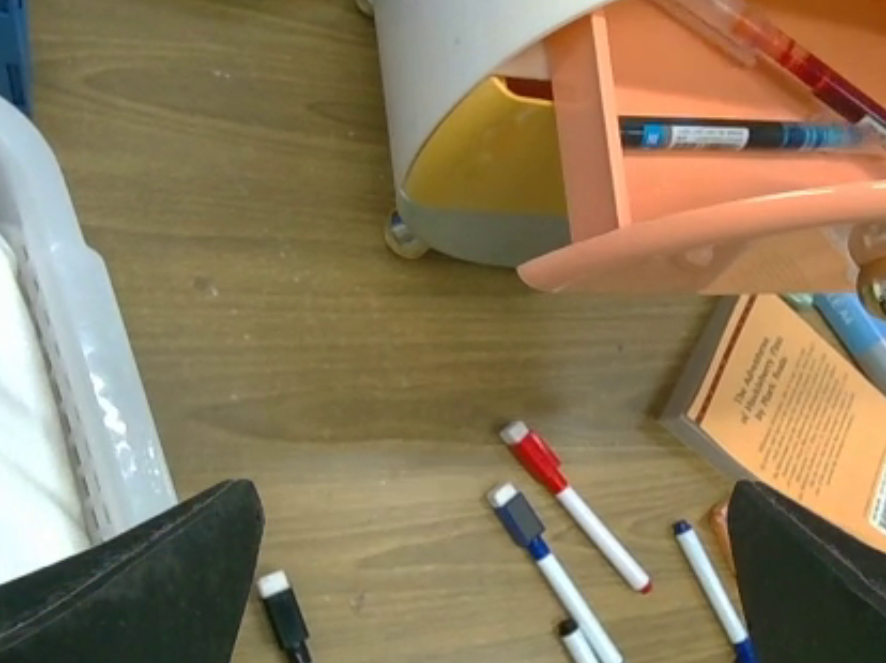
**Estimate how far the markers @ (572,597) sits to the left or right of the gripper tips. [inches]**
1.1 inches right

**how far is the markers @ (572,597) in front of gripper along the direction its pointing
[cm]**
10.5 centimetres

